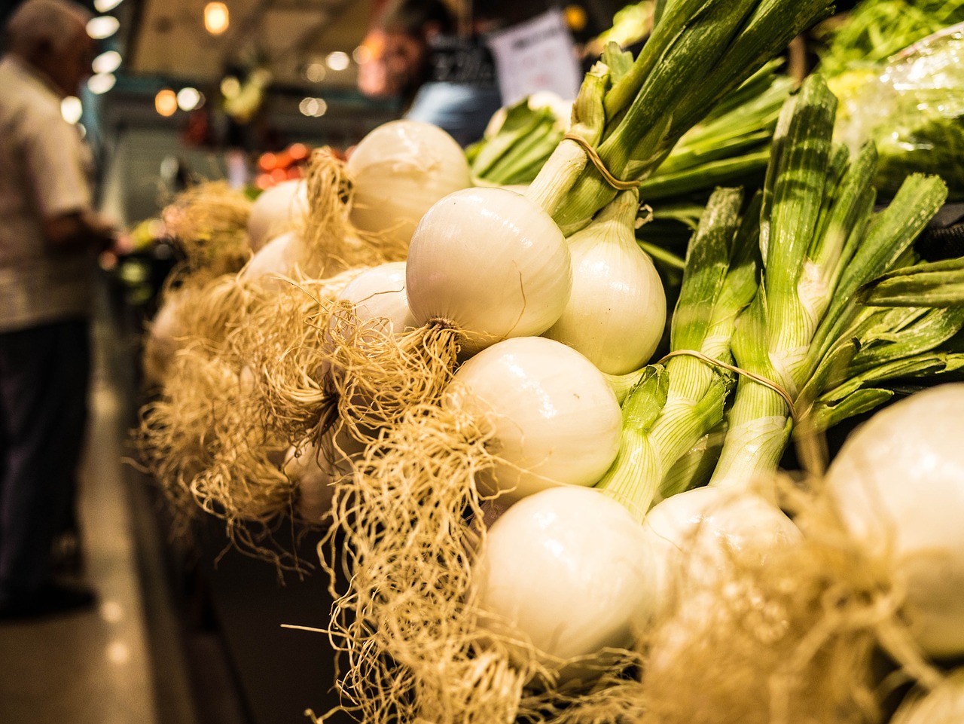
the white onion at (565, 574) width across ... 8 centimeters.
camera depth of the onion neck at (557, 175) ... 62 centimeters.
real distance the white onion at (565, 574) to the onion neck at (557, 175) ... 27 centimeters.
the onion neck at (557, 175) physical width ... 2 centimeters.
